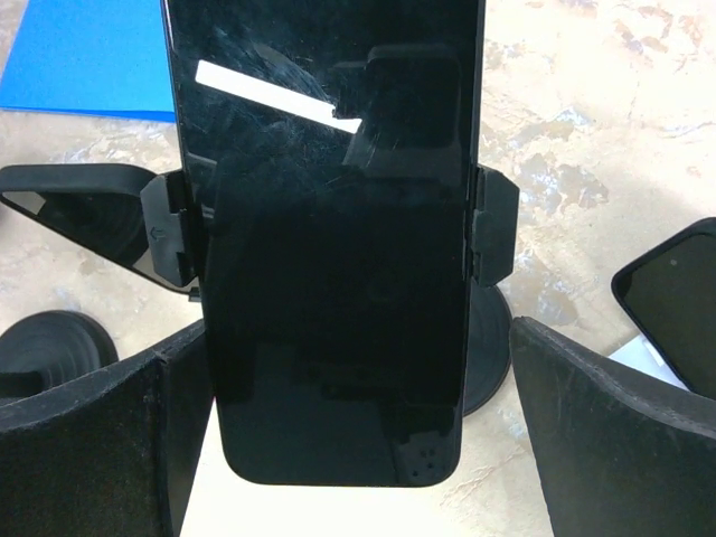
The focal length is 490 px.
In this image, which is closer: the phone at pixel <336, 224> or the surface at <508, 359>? phone at pixel <336, 224>
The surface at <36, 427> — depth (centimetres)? 6.8
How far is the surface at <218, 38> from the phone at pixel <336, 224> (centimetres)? 4.8
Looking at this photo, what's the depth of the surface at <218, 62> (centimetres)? 10.9
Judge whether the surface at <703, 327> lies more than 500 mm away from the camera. No
